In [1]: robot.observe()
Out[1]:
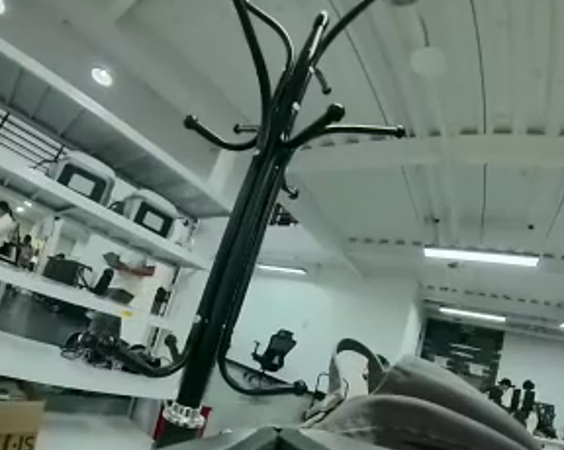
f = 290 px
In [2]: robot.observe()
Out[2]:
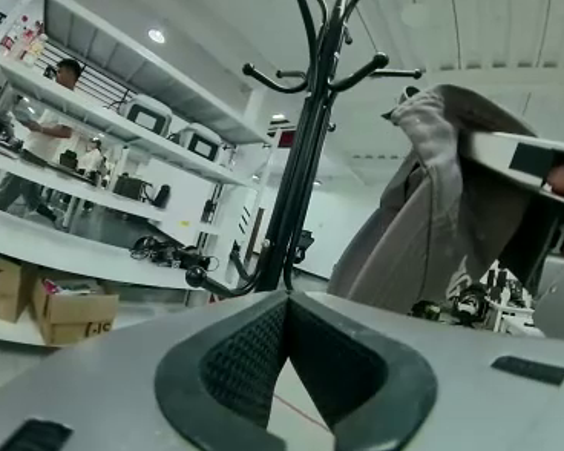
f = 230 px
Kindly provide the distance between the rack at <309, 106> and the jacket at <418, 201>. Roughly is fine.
Estimated: 26 cm.
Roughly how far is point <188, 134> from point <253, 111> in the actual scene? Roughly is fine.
Straight line: 109 cm.
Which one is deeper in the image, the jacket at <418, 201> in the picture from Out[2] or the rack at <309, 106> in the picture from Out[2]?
It would be the rack.
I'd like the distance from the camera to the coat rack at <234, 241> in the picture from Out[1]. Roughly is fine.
Approximately 37 cm.
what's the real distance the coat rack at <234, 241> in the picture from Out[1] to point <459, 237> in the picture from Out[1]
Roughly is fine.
About 359 cm.
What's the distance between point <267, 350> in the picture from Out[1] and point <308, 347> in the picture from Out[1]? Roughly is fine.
Looks like 70 cm.
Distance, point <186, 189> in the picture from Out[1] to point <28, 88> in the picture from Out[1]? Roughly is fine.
Just about 103 cm.
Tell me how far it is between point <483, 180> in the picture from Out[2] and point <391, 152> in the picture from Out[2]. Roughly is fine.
It's about 383 cm.
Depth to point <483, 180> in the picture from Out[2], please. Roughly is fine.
Roughly 13 cm from the viewpoint.
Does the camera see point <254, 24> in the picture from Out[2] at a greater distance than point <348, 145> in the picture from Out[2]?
No
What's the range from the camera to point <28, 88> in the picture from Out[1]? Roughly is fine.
Roughly 113 cm from the viewpoint.
